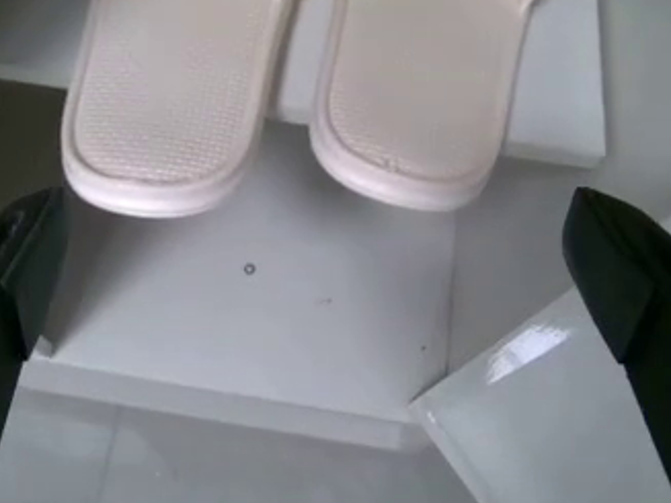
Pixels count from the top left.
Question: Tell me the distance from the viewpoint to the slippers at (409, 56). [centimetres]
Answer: 27.0 centimeters

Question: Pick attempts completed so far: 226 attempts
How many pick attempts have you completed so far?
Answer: I have completed 226 pick attempts so far.

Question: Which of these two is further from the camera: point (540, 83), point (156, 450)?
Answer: point (156, 450)

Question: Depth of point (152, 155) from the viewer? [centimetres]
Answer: 24.1 centimeters

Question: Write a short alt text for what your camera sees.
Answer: A pair of pale slippers sits on a white shelf between two dark gripper fingers.

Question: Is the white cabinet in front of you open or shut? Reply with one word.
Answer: Open

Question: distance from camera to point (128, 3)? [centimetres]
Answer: 26.8 centimeters

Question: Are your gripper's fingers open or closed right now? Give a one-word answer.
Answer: Open

